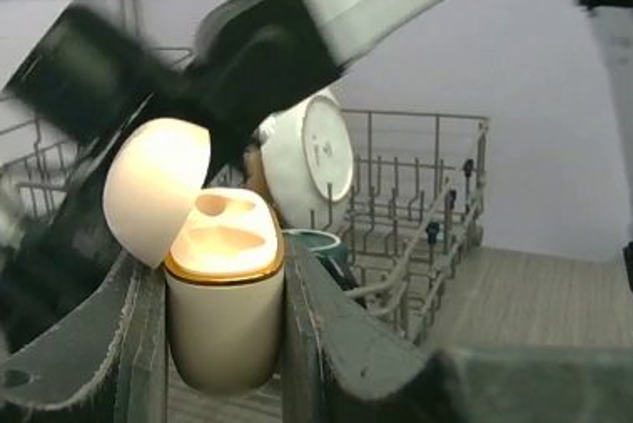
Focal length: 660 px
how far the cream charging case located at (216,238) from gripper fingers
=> 32 millimetres
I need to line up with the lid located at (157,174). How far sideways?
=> 11 millimetres to the left
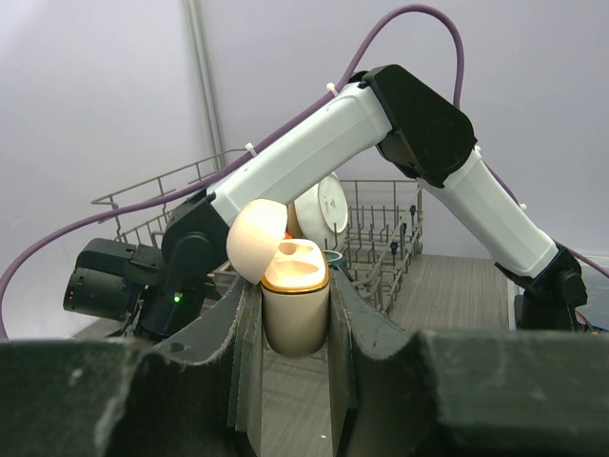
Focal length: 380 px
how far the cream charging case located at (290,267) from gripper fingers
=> 31 millimetres
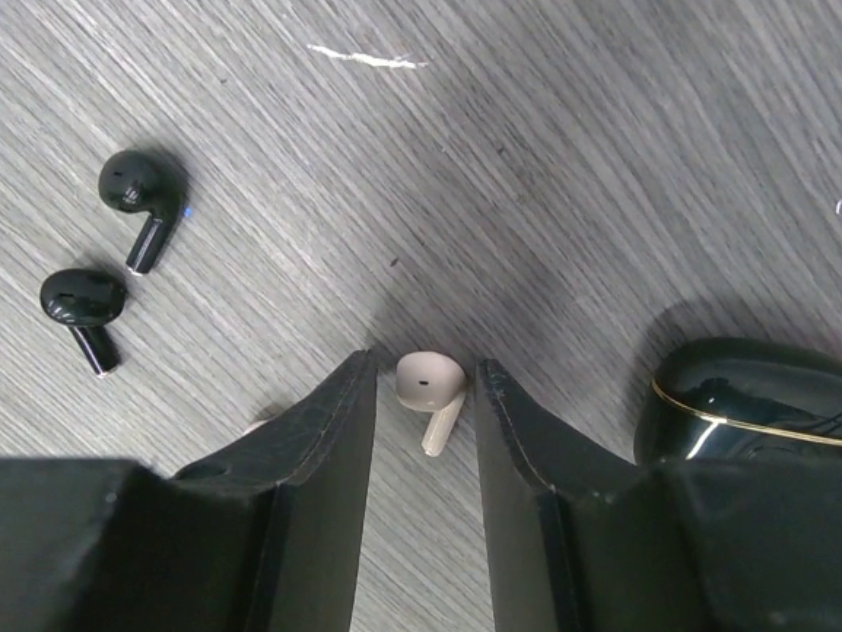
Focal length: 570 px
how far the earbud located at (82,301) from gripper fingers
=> 87 millimetres
